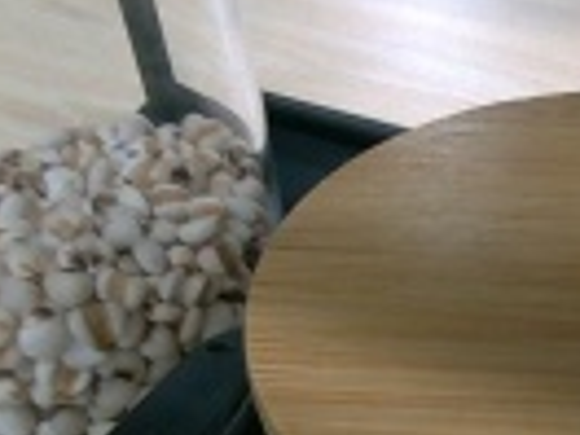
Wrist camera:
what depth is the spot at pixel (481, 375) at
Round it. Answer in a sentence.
The spot at pixel (481, 375) appears at a camera distance of 8 cm.
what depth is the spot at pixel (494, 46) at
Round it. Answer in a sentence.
The spot at pixel (494, 46) appears at a camera distance of 41 cm.
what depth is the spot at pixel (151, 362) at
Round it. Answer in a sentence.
The spot at pixel (151, 362) appears at a camera distance of 16 cm.
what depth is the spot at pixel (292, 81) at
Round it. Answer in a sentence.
The spot at pixel (292, 81) appears at a camera distance of 40 cm.
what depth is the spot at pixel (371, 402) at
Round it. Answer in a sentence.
The spot at pixel (371, 402) appears at a camera distance of 8 cm.
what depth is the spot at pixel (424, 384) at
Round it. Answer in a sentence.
The spot at pixel (424, 384) appears at a camera distance of 8 cm.
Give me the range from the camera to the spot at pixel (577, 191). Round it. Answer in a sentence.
The image puts the spot at pixel (577, 191) at a depth of 10 cm.
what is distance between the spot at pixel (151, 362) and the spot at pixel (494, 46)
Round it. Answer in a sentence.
Going straight from the spot at pixel (151, 362) to the spot at pixel (494, 46) covers 29 cm.
